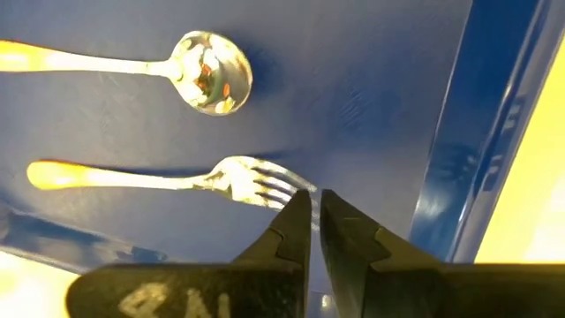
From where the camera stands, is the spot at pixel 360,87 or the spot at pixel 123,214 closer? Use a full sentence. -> Between the spot at pixel 123,214 and the spot at pixel 360,87, the nearer to the camera turns out to be the spot at pixel 360,87.
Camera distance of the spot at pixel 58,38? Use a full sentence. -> Relative to the camera, the spot at pixel 58,38 sits at a depth of 138 millimeters.
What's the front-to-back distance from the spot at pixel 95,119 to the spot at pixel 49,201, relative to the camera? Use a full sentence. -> Behind the spot at pixel 95,119, at a greater camera distance, sits the spot at pixel 49,201, by 33 millimeters.
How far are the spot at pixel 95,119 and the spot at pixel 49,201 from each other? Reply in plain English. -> Straight-line distance, the spot at pixel 95,119 to the spot at pixel 49,201: 79 millimeters.
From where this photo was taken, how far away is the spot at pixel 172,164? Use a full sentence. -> Along the camera's viewing axis, the spot at pixel 172,164 is 152 millimeters out.
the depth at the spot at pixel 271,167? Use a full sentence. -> The estimated depth of the spot at pixel 271,167 from the camera is 137 millimeters.
